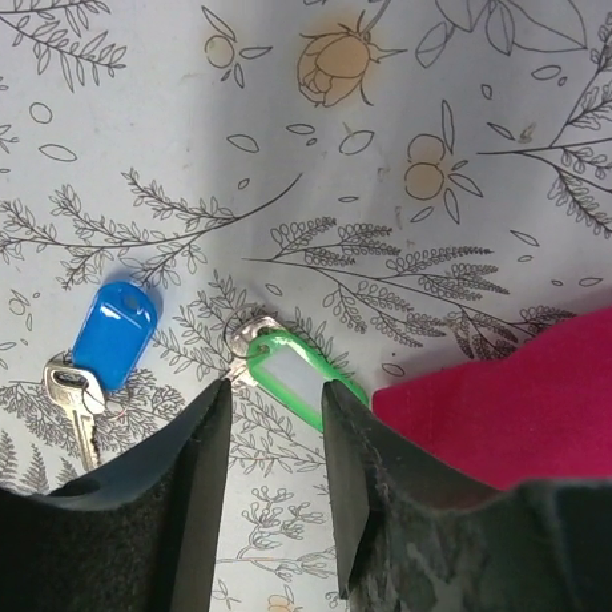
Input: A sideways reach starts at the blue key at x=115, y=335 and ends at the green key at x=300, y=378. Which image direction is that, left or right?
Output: Right
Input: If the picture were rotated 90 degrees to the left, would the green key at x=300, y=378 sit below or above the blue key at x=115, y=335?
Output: Above
